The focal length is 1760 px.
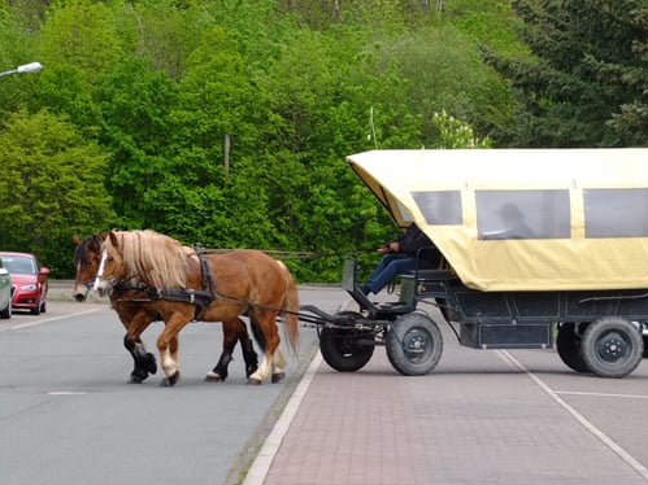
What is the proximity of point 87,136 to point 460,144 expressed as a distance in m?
24.6

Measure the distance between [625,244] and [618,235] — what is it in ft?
0.49

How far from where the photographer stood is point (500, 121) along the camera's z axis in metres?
50.9

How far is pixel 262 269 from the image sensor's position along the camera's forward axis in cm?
2222

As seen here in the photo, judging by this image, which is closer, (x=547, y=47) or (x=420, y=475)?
(x=420, y=475)

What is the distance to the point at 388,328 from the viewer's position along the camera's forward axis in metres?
23.0

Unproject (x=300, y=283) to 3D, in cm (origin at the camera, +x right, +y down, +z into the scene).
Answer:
(-105, 183, 7887)

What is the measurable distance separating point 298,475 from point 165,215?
6808cm

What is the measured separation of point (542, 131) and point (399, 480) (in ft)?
108

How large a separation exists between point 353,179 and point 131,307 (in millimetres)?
58837

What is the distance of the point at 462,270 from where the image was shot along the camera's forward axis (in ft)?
75.1

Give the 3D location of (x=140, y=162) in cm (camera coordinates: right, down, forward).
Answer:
(-827, -361, 7966)

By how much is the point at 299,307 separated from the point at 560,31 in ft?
76.0

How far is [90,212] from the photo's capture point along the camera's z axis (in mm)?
71911

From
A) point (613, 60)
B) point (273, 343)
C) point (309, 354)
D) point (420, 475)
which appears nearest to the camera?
point (420, 475)

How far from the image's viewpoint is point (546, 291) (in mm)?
23332

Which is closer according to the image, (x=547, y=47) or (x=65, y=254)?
(x=547, y=47)

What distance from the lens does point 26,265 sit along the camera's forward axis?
49.0 m

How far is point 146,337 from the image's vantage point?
32.5 meters

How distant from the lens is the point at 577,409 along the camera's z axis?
60.1 feet

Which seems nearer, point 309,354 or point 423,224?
point 423,224

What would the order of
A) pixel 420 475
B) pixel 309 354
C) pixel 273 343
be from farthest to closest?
pixel 309 354 → pixel 273 343 → pixel 420 475

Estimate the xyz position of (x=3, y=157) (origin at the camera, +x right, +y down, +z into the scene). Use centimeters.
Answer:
(-1276, -338, 7018)
